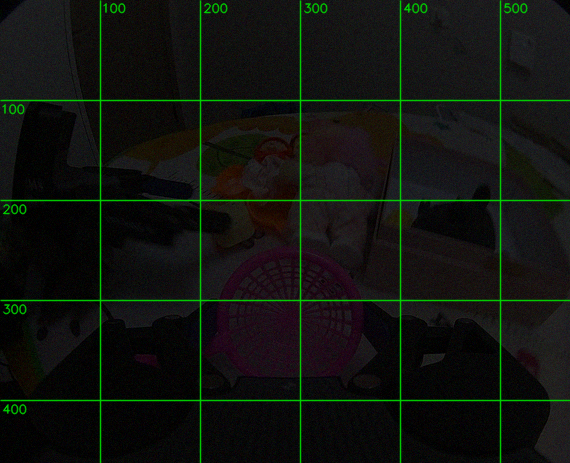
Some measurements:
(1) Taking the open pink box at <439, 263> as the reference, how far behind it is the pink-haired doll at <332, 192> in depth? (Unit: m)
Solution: Approx. 0.056m.
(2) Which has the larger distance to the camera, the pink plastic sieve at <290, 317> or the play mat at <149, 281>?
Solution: The play mat.
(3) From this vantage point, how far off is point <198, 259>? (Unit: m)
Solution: Approx. 0.243m.
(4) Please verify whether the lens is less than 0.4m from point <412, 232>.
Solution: Yes.
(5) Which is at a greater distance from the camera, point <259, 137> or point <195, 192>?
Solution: Point <259, 137>.
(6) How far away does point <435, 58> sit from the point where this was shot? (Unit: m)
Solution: Approx. 0.811m.
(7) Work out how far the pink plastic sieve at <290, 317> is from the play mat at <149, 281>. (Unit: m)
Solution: Approx. 0.158m.
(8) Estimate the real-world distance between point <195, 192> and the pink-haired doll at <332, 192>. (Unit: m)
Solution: Approx. 0.190m.
